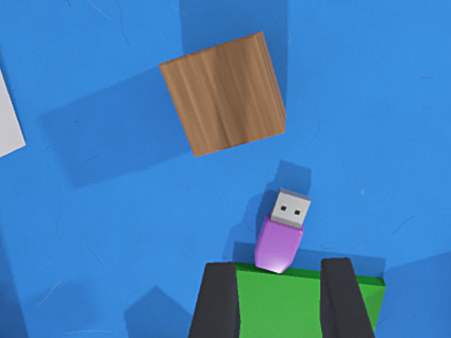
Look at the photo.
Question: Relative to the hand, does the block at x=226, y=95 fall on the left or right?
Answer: Left

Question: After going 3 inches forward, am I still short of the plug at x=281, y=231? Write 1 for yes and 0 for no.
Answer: 0

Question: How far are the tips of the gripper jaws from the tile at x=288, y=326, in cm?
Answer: About 6.9 centimeters

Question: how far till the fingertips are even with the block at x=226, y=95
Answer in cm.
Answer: About 2.6 centimeters

